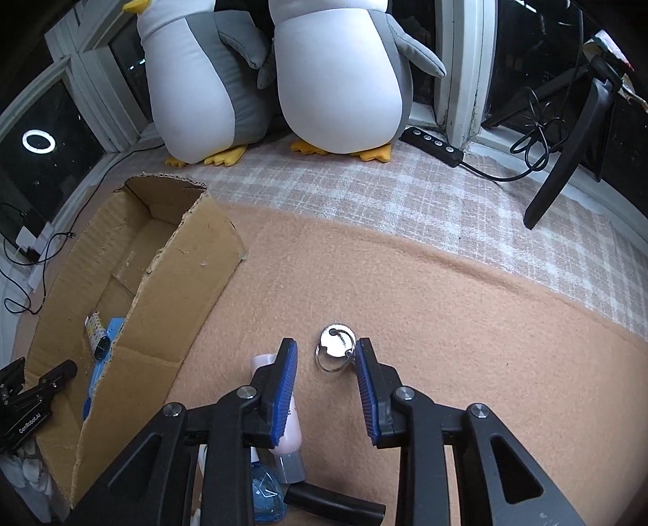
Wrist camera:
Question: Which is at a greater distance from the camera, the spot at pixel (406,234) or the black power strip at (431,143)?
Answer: the black power strip at (431,143)

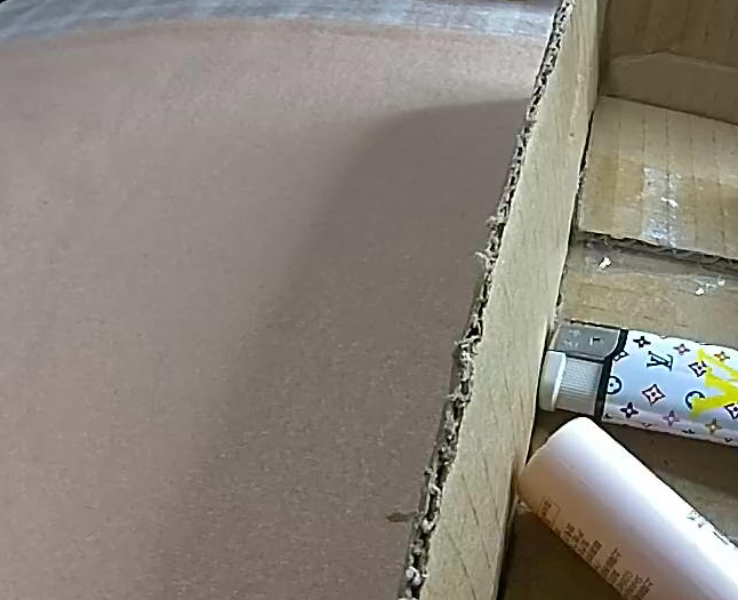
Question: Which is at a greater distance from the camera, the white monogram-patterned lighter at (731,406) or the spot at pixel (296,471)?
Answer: the spot at pixel (296,471)

